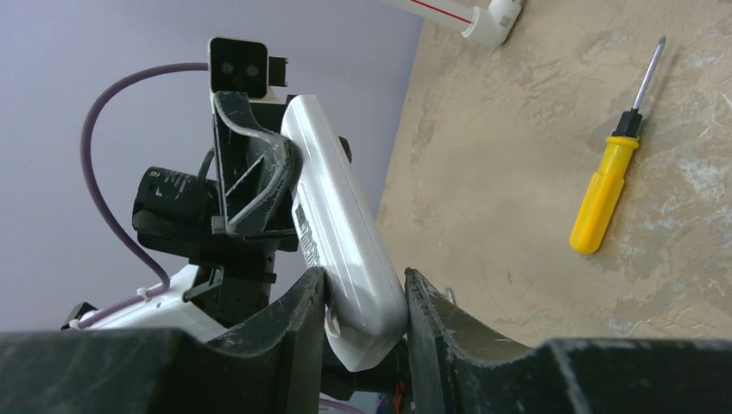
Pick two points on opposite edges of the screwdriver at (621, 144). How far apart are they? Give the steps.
True size: about 14.8 cm
Edges: (580, 253), (663, 37)
Apparent size = sqrt((663 - 580)^2 + (253 - 37)^2) = 231 px
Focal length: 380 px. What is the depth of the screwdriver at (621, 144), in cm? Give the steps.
Distance from the camera = focal length * true size / apparent size = 380 * 14.8 / 231 = 24.3 cm
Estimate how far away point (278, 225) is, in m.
0.23
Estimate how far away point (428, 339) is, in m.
0.09
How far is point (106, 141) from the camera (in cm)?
64.0
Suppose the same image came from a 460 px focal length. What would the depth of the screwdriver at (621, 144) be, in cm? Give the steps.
Distance from the camera = focal length * true size / apparent size = 460 * 14.8 / 231 = 29.5 cm
